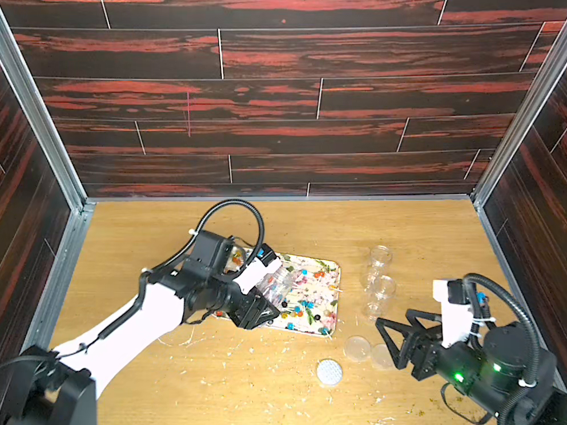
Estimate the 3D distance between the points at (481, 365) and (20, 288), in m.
0.950
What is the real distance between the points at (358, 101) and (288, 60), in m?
0.199
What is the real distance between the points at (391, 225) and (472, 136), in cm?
30.6
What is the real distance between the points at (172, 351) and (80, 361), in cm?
48.3
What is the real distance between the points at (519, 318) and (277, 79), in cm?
72.1
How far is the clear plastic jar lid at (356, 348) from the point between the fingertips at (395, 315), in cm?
29.4
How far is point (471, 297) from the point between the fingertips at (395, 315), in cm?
15.7
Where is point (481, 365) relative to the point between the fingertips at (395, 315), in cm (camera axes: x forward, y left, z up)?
-17.2, -4.5, -2.7
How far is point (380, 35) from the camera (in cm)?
87.5
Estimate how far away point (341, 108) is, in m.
1.013
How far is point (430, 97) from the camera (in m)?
0.968
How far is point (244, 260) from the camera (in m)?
0.722
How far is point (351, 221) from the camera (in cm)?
116.8
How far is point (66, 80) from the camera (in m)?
0.957
